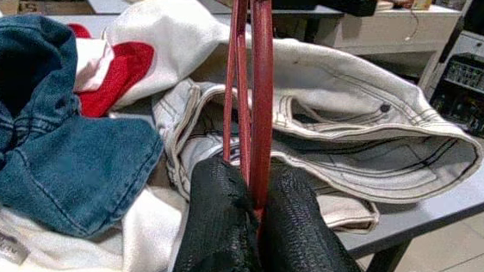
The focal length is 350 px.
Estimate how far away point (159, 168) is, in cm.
26.8
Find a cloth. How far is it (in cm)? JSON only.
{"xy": [72, 171], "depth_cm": 22.2}
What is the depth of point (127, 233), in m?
0.214
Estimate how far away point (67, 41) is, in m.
0.243
